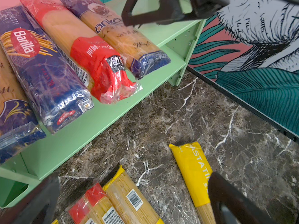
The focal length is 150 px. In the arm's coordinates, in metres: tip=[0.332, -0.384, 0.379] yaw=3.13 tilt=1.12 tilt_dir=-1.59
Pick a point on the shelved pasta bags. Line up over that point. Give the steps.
Shelved pasta bags: at (52, 76)
Going straight down, the gripper lands at: (130, 209)
Offset right in the image: about -0.100 m
Offset up in the image: about 0.119 m
Image right, in the arm's axes = (cos(yaw), sin(yaw)) = (cos(3.13), sin(3.13)) = (-1.000, 0.012)
Image up, in the arm's axes = (-sin(yaw), cos(yaw)) = (-0.012, -1.000)
Move = offset right * image right + offset up * image up = -0.100 * (-1.000, 0.012) + 0.119 * (-0.012, -1.000) = (0.099, -0.120) m
Goal = tip + move = (0.332, -0.384) + (0.099, -0.120) = (0.431, -0.504) m
Length of the move = sqrt(0.099^2 + (-0.120)^2) = 0.156 m
Lined up to begin with (within 0.02 m)? 0.156 >= 0.02, so no
